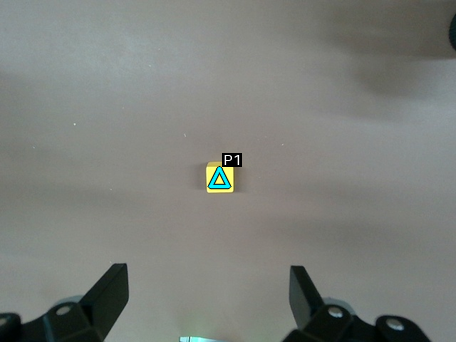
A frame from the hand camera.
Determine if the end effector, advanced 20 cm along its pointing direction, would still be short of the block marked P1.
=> yes
